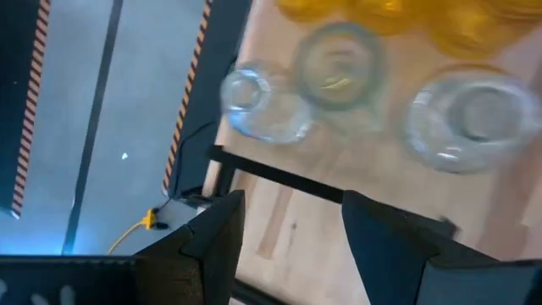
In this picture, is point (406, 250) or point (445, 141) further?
point (445, 141)

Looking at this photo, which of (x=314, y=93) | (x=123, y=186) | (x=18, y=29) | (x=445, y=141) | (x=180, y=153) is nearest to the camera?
(x=445, y=141)

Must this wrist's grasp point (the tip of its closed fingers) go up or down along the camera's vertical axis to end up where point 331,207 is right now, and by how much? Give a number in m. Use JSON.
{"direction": "down", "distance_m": 0.053}

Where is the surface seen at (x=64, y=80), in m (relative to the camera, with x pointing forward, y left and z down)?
(1.671, 1.280, -0.462)

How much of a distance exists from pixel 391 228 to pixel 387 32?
19.5cm

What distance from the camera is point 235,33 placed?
4.202ft

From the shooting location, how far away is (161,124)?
145.8 centimetres

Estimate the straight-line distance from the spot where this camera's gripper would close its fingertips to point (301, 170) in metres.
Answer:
0.14

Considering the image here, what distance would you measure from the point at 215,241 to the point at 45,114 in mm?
2216

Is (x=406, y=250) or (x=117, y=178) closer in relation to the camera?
(x=406, y=250)

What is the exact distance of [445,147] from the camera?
0.682 ft

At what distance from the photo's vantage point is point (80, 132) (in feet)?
5.40

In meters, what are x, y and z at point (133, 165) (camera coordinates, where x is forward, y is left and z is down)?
(1.529, 0.779, 0.059)

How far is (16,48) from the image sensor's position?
1759 mm

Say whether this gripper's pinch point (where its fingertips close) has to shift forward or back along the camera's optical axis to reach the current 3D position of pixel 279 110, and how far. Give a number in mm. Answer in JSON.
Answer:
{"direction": "forward", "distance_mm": 88}

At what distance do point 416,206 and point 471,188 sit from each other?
0.555 feet

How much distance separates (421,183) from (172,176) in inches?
53.75

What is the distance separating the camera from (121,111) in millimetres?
1542

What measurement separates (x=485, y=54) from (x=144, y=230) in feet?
5.50

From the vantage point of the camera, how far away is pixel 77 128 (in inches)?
65.13

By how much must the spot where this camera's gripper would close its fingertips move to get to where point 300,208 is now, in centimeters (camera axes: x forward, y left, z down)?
(28.7, -3.0, 5.8)

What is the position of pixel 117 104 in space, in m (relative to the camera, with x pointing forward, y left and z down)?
(1.549, 0.883, -0.286)

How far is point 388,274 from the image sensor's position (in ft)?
0.24

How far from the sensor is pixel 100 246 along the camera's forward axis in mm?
1634

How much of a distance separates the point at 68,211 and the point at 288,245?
1.86m

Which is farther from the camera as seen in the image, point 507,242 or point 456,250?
point 507,242

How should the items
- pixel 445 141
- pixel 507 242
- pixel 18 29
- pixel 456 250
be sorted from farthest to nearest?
pixel 18 29 > pixel 507 242 > pixel 445 141 > pixel 456 250
